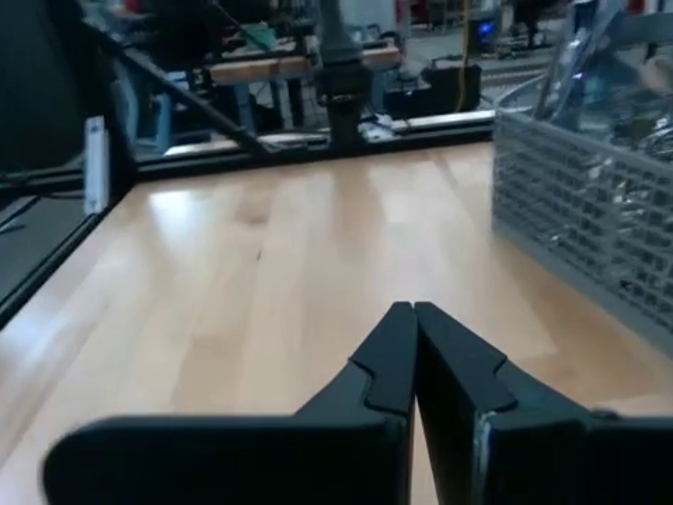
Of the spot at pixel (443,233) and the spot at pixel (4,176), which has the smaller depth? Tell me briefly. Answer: The spot at pixel (443,233) sits closer.
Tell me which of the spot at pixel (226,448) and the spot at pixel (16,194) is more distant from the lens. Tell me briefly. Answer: That's the spot at pixel (16,194).
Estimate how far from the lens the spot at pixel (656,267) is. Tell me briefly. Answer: Estimated at 0.300 meters.
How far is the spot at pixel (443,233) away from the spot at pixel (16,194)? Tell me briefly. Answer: Close to 0.667 meters.
